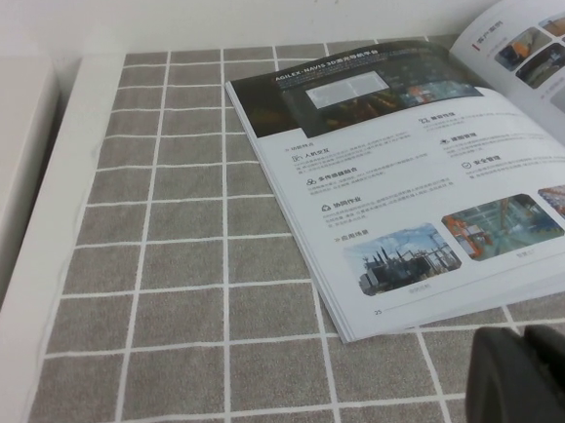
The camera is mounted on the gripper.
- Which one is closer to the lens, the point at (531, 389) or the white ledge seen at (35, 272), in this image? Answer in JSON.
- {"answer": "point at (531, 389)"}
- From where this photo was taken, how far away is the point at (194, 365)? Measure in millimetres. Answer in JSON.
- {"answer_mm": 292}
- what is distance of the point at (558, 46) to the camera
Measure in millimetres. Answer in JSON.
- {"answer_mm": 487}
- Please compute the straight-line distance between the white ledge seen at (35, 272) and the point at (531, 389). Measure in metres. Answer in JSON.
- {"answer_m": 0.314}
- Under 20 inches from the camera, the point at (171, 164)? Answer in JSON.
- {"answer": true}
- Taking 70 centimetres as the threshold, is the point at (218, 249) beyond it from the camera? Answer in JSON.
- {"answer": false}
